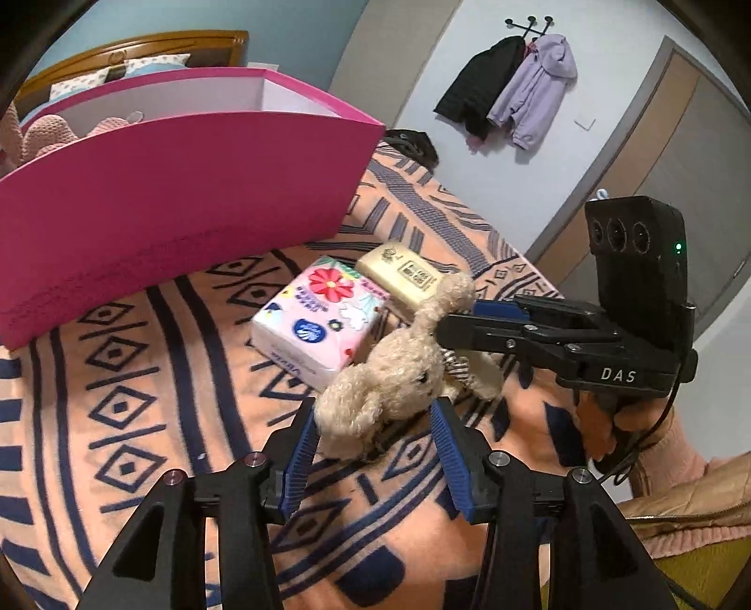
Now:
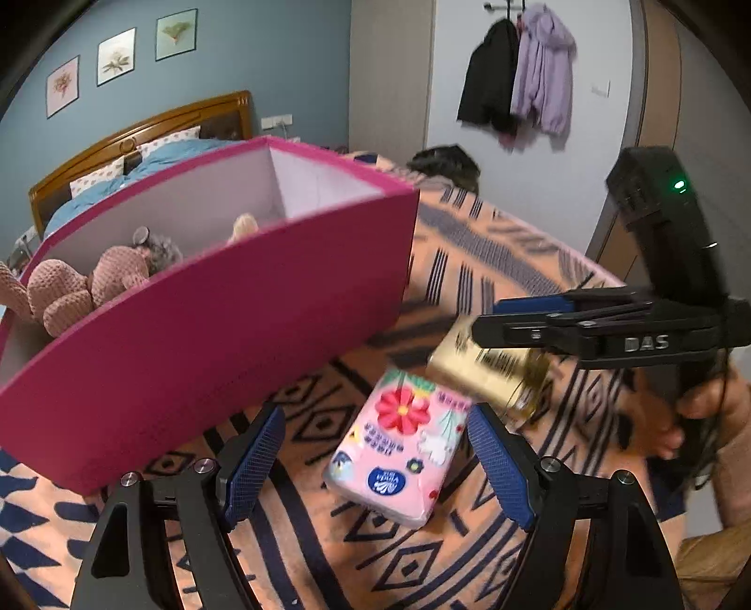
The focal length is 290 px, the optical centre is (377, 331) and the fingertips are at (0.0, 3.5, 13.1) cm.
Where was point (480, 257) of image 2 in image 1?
[418, 214]
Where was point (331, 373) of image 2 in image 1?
[271, 258]
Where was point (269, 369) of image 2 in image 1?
[217, 242]
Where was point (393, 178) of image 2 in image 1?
[364, 114]
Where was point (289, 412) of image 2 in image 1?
[229, 280]
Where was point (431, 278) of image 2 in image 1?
[371, 214]
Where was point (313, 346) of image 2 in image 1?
[258, 235]
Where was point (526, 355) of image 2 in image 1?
[441, 279]
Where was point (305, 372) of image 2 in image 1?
[248, 255]
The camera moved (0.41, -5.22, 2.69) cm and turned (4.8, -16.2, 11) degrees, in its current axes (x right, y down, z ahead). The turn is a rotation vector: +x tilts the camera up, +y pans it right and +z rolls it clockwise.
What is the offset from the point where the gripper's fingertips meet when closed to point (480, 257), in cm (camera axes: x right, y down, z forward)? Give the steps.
In image 1: (418, 214)
Lens distortion: too large to triangulate
Estimated depth ≈ 28.8 cm
Right of the camera ≈ 11.0 cm
Down from the camera ≈ -7.8 cm
From the fingertips = (right, down, depth) − fingertips = (11.0, -7.8, 28.8) − (0.0, 3.5, 13.1) = (11.0, -11.3, 15.7) cm
Is that point where the fingertips would close? no
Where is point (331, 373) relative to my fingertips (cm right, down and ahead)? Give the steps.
In image 1: (271, 258)
Lens distortion: small
With the camera's turn undone = (271, 258) rotated by (-4.8, 16.2, -11) degrees = (349, 299)
Disparity in y = 299 − 373 = -74 px
Pixels from centre = 299 − 331 = -32 px
Depth = (focal length × move down − pixels from centre × move ahead) ÷ disparity = (290 × (-5.22) − (-32) × 2.69) ÷ (-74) = (-1513.8 − (-86.08)) ÷ (-74) = -1427.72 ÷ (-74) = 19.3 cm
Right of the camera = (x − centre x) × depth ÷ focal length = (331 − 377) × 19.3 ÷ 290 = -3.1 cm
Down from the camera = (y − centre y) × depth ÷ focal length = (373 − 331) × 19.3 ÷ 290 = 2.8 cm
From the fingertips = (right, down, depth) − fingertips = (-3.1, 2.8, 19.3) − (0.0, 3.5, 13.1) = (-3.1, -0.7, 6.2) cm
Is that point where the fingertips would close? no
